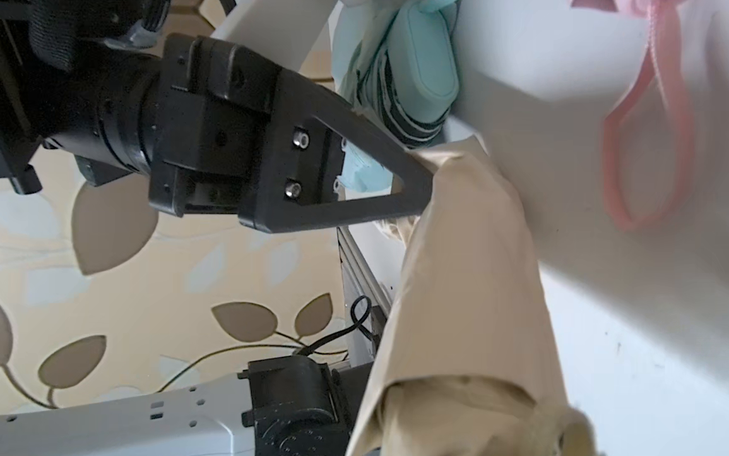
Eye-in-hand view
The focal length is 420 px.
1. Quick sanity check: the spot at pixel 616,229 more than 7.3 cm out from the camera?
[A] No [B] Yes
[B]
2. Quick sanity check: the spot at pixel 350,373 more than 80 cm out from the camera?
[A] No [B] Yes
[A]
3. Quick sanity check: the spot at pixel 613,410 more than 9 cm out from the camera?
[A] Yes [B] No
[A]
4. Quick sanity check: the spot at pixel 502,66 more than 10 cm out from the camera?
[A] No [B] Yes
[B]
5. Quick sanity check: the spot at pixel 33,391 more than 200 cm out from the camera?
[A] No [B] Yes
[A]
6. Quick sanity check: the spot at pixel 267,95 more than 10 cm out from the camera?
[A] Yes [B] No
[A]
